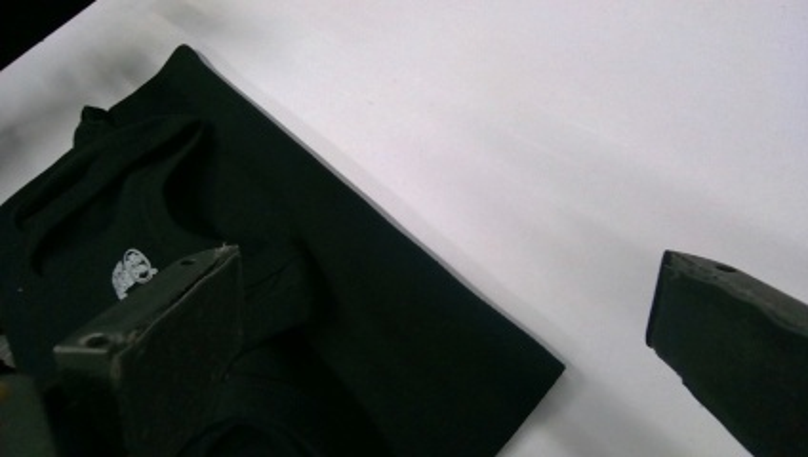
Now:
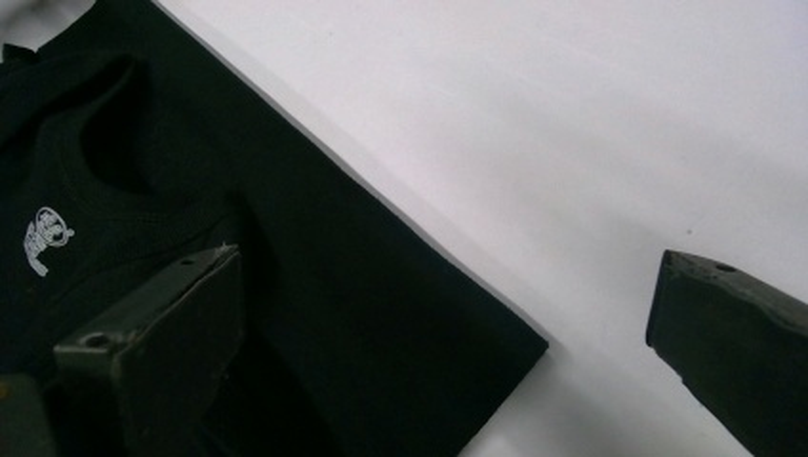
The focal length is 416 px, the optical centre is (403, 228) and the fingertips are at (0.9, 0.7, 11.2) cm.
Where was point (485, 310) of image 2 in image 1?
[511, 338]
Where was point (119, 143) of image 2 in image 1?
[189, 194]
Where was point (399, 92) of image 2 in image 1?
[433, 154]
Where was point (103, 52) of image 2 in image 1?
[178, 117]
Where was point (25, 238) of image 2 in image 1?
[113, 275]
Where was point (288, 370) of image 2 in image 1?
[348, 389]
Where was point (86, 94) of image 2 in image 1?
[164, 152]
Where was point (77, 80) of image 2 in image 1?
[157, 141]
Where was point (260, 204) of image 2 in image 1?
[317, 249]
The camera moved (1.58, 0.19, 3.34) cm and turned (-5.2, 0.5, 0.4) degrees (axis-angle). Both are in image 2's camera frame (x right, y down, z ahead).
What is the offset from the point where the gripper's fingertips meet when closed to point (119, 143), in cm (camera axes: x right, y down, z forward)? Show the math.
In image 1: (189, 194)
Lens distortion: small
Corrected for the turn = (189, 194) rotated by (5.2, -0.5, -0.4) degrees = (182, 157)
Shift in x = 182 − 119 = 63 px
Pixels from centre = 182 − 403 = -221 px
Depth = (focal length × move right − pixels from centre × move ahead) ÷ shift = (416 × 1.58 − (-221) × 3.34) ÷ 63 = (657.28 − (-738.14)) ÷ 63 = 1395.42 ÷ 63 = 22.1 cm
Right of the camera ≈ -15.2 cm
Down from the camera ≈ -4.6 cm
Offset = (right, down, depth) − fingertips = (-15.2, -4.6, 22.1) − (0.9, 0.7, 11.2) = (-16.1, -5.3, 10.9) cm
Between the fingers? no
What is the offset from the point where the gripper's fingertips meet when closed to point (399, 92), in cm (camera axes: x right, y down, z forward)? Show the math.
In image 1: (433, 154)
Lens distortion: small
Corrected for the turn = (433, 154) rotated by (5.2, -0.5, -0.4) degrees = (429, 114)
Shift in x = 429 − 399 = 30 px
Pixels from centre = 429 − 403 = 26 px
Depth = (focal length × move right − pixels from centre × move ahead) ÷ shift = (416 × 1.58 − 26 × 3.34) ÷ 30 = (657.28 − 86.84) ÷ 30 = 570.44 ÷ 30 = 19.0 cm
Right of the camera = (x − centre x) × depth ÷ focal length = (399 − 403) × 19.0 ÷ 416 = -0.2 cm
Down from the camera = (y − centre y) × depth ÷ focal length = (92 − 228) × 19.0 ÷ 416 = -6.2 cm
Offset = (right, down, depth) − fingertips = (-0.2, -6.2, 19.0) − (0.9, 0.7, 11.2) = (-1.1, -6.9, 7.8) cm
Between the fingers? no
